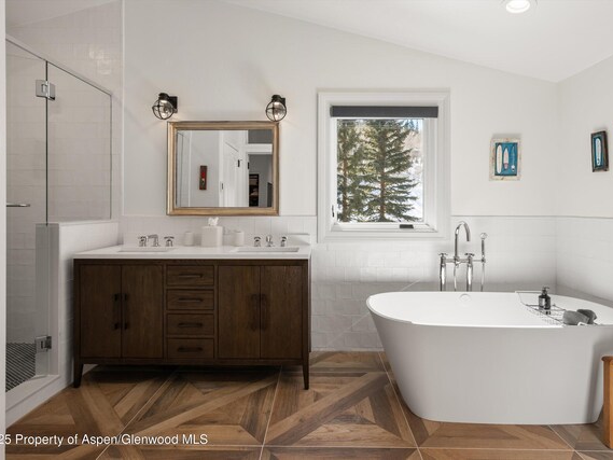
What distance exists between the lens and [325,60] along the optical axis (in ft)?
11.5

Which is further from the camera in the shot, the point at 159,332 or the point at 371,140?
the point at 371,140

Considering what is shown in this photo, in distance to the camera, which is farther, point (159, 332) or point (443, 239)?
point (443, 239)

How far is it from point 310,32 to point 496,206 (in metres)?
2.14

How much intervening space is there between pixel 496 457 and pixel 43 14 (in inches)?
180

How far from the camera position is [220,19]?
139 inches

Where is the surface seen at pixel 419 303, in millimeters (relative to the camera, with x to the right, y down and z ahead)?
(852, 551, 3105)

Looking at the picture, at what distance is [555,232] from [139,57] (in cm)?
381

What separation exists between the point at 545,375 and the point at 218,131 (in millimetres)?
2912

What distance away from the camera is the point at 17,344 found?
343 centimetres

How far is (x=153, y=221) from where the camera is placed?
3557 millimetres

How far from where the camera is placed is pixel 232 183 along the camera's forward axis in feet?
11.5

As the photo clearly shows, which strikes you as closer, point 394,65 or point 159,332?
point 159,332

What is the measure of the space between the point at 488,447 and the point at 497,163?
2.24 m

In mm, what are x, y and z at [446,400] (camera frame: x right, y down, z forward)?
(791, 961, 2327)

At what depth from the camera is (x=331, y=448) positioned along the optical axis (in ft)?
6.92

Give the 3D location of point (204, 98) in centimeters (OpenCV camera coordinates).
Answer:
(-86, -111, 353)

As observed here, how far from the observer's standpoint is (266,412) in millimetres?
2501

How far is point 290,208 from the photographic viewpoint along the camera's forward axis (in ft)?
11.6

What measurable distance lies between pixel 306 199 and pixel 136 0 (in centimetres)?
222

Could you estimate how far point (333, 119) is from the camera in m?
3.63
